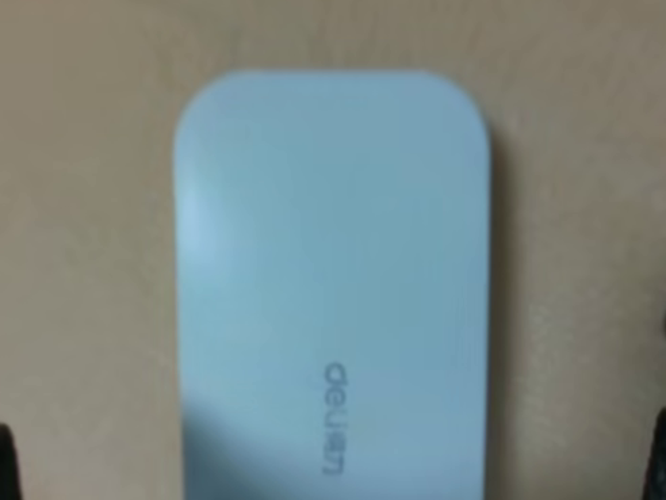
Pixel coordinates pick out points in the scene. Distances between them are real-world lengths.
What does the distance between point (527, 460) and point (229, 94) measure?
106 mm

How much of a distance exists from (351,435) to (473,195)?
1.90 inches

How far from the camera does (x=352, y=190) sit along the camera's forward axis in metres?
0.14

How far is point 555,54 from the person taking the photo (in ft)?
0.57

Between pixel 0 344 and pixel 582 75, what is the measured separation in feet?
0.45

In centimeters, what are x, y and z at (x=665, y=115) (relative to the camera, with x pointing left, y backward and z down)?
(-7.0, -17.7, -2.8)

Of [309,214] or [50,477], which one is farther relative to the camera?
[50,477]

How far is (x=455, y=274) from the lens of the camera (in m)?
0.15

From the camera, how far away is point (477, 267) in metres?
0.15

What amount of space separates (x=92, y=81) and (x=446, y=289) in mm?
85

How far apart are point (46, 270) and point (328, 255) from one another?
0.07 metres

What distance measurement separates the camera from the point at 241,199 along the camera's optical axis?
0.475 feet

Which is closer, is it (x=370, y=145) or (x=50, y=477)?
(x=370, y=145)

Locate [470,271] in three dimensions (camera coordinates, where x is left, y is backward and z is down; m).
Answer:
(-0.025, -0.148, 0.004)

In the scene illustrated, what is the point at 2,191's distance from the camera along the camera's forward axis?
0.17 metres

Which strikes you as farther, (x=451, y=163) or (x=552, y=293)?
(x=552, y=293)

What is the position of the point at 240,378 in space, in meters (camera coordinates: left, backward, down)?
(0.017, -0.147, 0.023)

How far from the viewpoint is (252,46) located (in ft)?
0.56

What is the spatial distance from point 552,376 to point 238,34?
0.329ft

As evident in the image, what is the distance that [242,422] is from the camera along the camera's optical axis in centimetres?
14.8

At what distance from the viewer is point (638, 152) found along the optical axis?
177 millimetres
